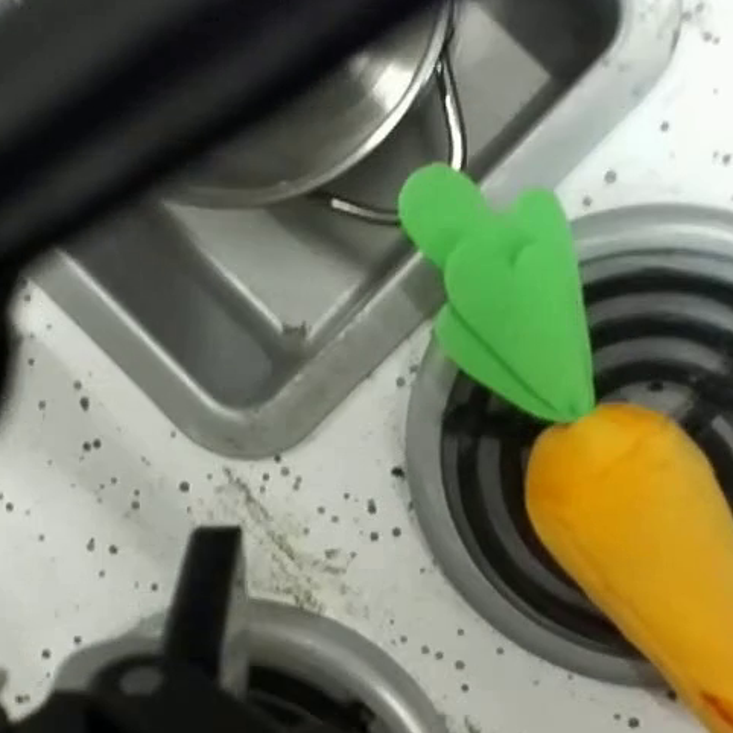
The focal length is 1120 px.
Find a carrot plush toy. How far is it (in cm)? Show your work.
Position in the image: (633, 520)
Endpoints: (538, 536), (696, 444)
Span in pixels = sqrt((696 - 538)^2 + (536 - 444)^2) = 183 px
Actual span: about 4.3 cm
Distance = focal length * actual span / span in pixels = 1120 * 4.3 / 183 = 26.3 cm
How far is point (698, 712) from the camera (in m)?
0.270
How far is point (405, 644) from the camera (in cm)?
33.5
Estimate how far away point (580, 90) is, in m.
0.284
